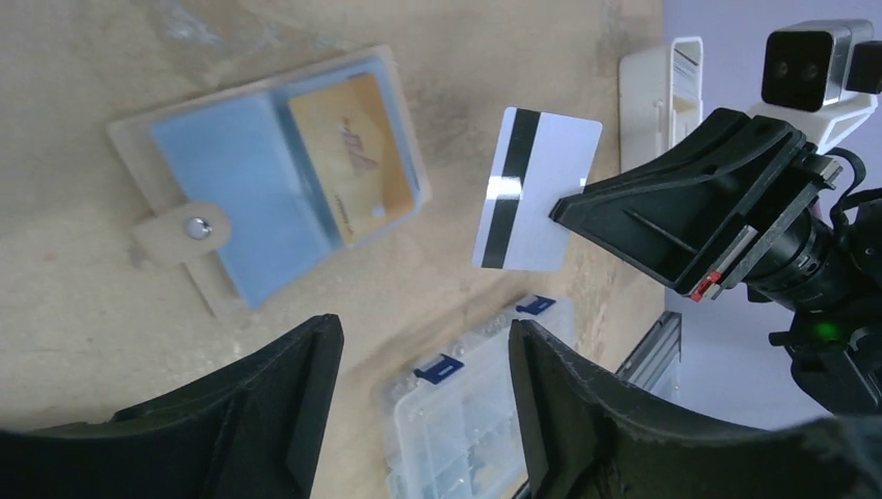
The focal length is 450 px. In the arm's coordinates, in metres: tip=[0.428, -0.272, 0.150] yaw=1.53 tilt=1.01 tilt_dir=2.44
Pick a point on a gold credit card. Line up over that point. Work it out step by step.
Gold credit card: at (341, 116)
Spot straight below the gripper: (260, 276)
Offset right in the image ≈ 0.040 m
Offset up in the image ≈ 0.087 m
Image right, in the arm's axes = (cos(yaw), sin(yaw)) = (cos(1.53), sin(1.53)) = (0.041, 0.999)
Image up, in the arm's axes = (-sin(yaw), cos(yaw)) = (-0.999, 0.041)
Move = offset right · image right + offset up · image up = 0.040 · (0.041, 0.999) + 0.087 · (-0.999, 0.041) = (-0.085, 0.044) m
Goal = tip + move = (0.428, -0.272) + (-0.085, 0.044) = (0.343, -0.228) m
Length of the move = √((-0.085)² + 0.044²) = 0.096 m
Lined up before the move (within 0.02 m)? 0.096 ≥ 0.02, so no
